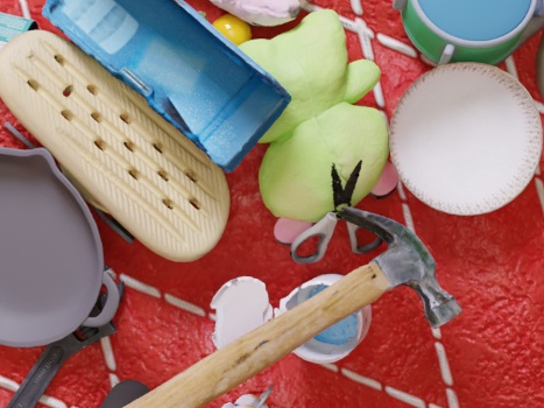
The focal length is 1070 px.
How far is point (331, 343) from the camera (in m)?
0.93
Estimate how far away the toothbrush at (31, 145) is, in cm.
102.2
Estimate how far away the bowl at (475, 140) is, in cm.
101.4
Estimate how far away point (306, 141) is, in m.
0.94
